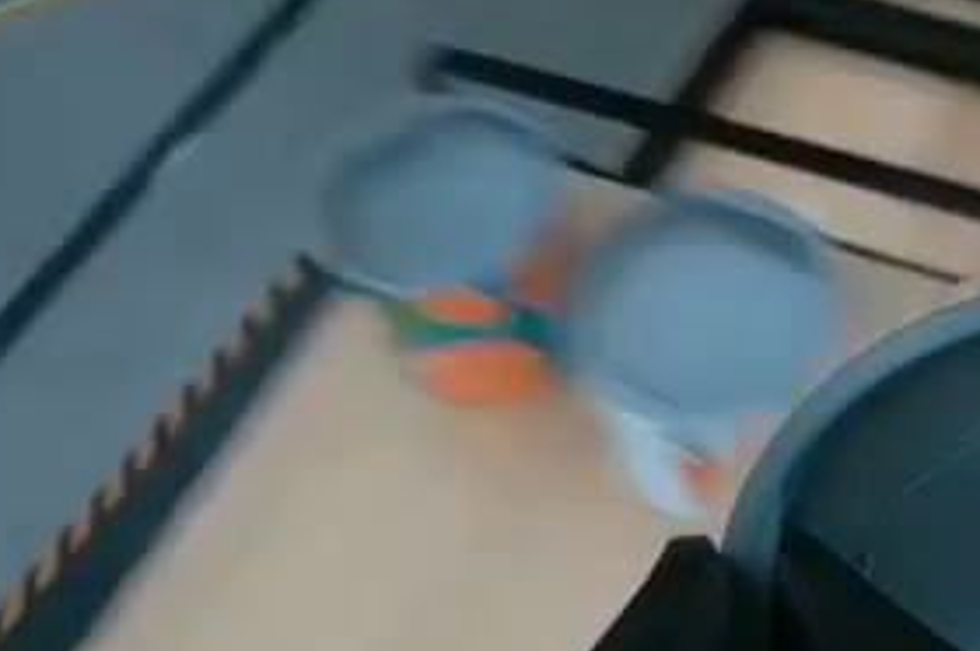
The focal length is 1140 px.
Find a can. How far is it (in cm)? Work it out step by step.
Location: (449, 190)
Endpoints: (444, 99), (444, 397)
Size in pixels = 397 - 99 = 298 px
Actual size ≈ 8.2 cm
Distance from the camera = focal length × actual size / size in pixels = 1140 × 8.2 / 298 = 31.4 cm
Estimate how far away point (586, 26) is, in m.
1.88
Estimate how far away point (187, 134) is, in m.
1.91
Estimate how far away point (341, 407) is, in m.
0.33
